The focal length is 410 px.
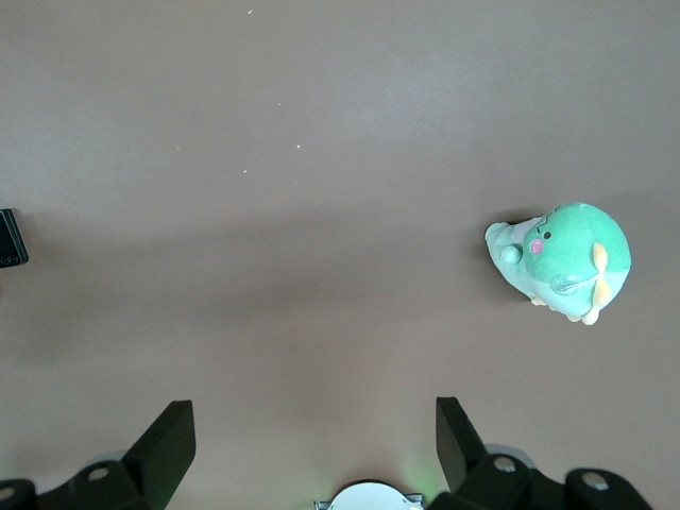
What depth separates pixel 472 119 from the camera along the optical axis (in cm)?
55.0

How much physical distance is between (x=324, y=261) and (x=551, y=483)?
0.514 m

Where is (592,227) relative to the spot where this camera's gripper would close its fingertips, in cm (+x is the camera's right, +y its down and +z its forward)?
(26.7, -8.9, 25.5)

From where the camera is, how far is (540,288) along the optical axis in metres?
0.460

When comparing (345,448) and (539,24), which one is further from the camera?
(345,448)

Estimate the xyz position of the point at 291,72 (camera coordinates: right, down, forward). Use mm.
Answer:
(-68, -245, 545)

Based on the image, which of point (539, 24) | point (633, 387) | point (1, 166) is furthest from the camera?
point (633, 387)

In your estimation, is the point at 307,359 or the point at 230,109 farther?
the point at 307,359

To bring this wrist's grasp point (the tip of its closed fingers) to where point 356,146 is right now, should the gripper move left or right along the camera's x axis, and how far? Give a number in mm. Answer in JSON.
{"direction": "right", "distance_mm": 30}

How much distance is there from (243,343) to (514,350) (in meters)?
0.422

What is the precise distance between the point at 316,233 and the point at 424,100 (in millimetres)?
234

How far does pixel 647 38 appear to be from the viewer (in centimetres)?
51.6

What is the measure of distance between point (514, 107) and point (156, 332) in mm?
621

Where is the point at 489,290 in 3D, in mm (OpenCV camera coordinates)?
(217, 50, 609)

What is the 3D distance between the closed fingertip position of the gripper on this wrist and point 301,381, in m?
0.519

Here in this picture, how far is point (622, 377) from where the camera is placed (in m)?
0.637

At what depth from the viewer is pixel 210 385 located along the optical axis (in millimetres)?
669

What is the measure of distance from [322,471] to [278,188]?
0.484 meters

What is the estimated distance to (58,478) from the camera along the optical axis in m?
0.728

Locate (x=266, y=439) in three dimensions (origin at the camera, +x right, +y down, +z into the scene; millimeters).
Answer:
(-129, 309, 691)

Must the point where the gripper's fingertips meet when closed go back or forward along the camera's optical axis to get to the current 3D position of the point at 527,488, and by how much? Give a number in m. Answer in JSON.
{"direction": "back", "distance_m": 0.067}

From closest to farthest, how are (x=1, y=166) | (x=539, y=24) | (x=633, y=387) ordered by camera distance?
1. (x=539, y=24)
2. (x=1, y=166)
3. (x=633, y=387)

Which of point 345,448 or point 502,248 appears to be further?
point 345,448

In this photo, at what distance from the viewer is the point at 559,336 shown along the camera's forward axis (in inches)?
24.54

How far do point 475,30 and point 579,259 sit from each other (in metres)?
0.319

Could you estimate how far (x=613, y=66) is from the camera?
526 millimetres

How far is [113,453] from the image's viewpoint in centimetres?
70.9
